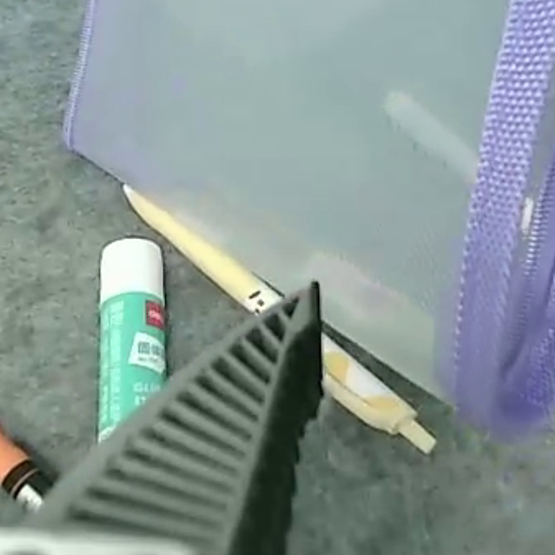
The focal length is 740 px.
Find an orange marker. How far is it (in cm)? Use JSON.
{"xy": [5, 463], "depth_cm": 20.5}
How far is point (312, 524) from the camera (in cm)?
21.5
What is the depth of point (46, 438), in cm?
21.9
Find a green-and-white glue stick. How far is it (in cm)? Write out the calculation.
Position in the image: (132, 366)
Endpoints: (100, 339), (163, 339)
Size in the image = 163 - 100 = 63 px
Actual size ≈ 1.8 cm
Depth = focal length · actual size / size in the image = 740 · 1.8 / 63 = 21.1 cm
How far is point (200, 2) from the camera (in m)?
0.214
